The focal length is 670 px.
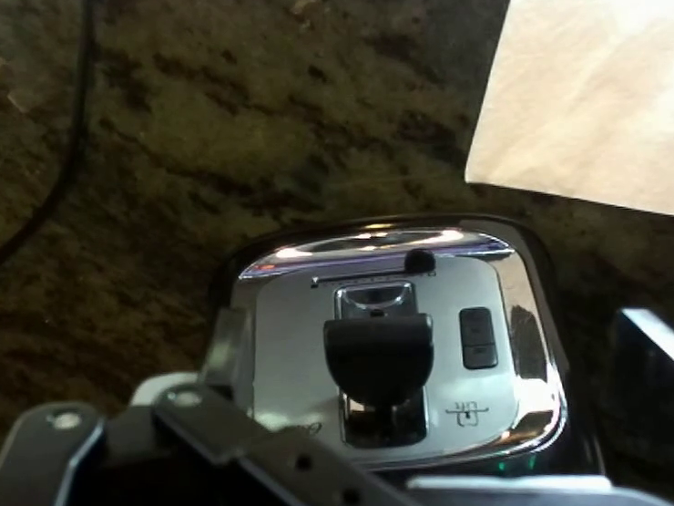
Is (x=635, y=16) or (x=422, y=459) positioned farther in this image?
(x=635, y=16)

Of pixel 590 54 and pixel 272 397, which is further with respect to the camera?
pixel 590 54

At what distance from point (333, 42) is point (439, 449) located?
19.1 centimetres

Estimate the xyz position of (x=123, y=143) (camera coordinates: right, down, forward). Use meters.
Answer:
(-0.109, -0.056, 0.336)

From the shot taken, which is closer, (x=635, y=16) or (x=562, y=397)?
(x=562, y=397)

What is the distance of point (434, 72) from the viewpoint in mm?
318

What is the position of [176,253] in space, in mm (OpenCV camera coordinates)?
(-89, 0, 363)

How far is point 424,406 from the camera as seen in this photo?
230 millimetres

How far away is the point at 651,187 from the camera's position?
1.108 feet

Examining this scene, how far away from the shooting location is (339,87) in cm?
32.1

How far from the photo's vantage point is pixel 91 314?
0.38 metres

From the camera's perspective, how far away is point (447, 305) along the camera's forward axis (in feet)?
0.91

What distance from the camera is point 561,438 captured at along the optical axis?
21.4 centimetres

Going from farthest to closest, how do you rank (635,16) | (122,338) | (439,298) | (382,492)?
(122,338)
(635,16)
(439,298)
(382,492)

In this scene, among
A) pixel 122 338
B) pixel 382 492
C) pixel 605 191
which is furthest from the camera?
pixel 122 338

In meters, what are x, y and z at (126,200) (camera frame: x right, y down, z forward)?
(-0.112, -0.028, 0.350)

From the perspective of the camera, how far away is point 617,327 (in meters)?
0.16

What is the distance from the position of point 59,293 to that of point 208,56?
164mm

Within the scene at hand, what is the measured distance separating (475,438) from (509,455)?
0.01m

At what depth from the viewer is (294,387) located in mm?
251

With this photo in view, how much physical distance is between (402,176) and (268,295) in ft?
0.32

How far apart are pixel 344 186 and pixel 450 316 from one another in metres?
0.10

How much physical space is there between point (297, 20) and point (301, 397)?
0.17 meters
